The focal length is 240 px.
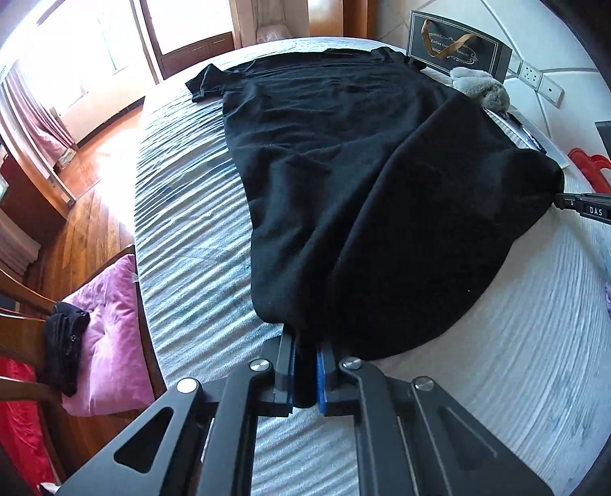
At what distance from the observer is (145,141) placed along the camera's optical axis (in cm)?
26.7

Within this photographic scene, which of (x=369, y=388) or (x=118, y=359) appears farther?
(x=118, y=359)

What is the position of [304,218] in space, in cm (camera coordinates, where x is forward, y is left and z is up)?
(14.3, -0.1, 2.6)

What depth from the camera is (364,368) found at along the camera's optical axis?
7.7cm

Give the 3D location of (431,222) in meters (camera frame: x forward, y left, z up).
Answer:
(0.144, -0.089, 0.026)

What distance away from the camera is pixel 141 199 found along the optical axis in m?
0.196

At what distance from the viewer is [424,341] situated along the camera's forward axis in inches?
4.52

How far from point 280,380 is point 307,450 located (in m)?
0.058

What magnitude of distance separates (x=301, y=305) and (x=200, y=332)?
0.067 meters

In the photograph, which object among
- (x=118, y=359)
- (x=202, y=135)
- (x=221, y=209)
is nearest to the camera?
(x=221, y=209)

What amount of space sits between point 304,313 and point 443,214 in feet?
0.403

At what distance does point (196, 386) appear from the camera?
6.6 centimetres

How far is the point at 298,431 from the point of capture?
0.319ft

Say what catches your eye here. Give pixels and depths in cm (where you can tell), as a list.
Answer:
- pink cushion (102,328)
- bed (191,237): 16.5 cm
- black garment (362,182): 15.1 cm

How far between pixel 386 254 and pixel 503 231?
0.382 ft

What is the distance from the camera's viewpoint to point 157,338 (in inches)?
4.97

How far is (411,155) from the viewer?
16.6 cm

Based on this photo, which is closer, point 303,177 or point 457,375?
point 457,375
